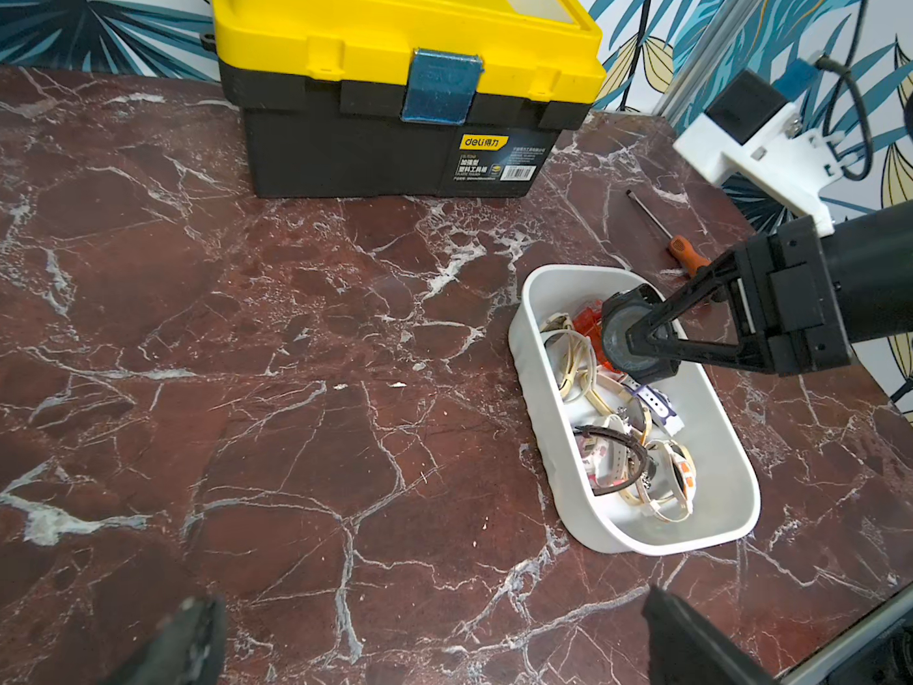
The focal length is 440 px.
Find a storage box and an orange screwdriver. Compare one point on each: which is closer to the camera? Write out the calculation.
Storage box: at (398, 83), depth ≈ 36.9 cm
Orange screwdriver: at (689, 251), depth ≈ 57.0 cm
Depths: 36.9 < 57.0
Closer: storage box
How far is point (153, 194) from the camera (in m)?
0.41
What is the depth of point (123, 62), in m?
0.49
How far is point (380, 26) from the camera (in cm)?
34.2
